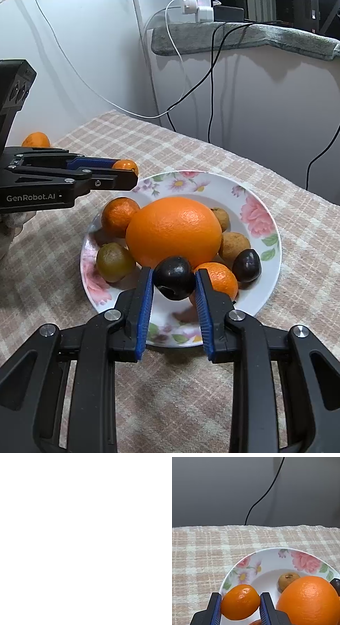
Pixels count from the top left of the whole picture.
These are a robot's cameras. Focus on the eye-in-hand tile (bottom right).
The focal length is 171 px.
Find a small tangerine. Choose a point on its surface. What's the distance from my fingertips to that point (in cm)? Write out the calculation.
Where the fingertips would meet: pixel (240, 598), depth ≈ 13.1 cm
Small tangerine: pixel (240, 602), depth ≈ 10.8 cm
Forward = object depth - fingertip depth = 10.8 - 13.1 = -2.3 cm
Right of the fingertips ≈ 0.0 cm
Down from the fingertips ≈ -0.3 cm
Straight-line distance = √(forward² + right² + down²) = √((-2.3)² + 0.0² + (-0.3)²) = 2.3 cm
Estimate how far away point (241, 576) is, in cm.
18.2
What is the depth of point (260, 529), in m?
0.29
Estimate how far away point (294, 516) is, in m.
0.51
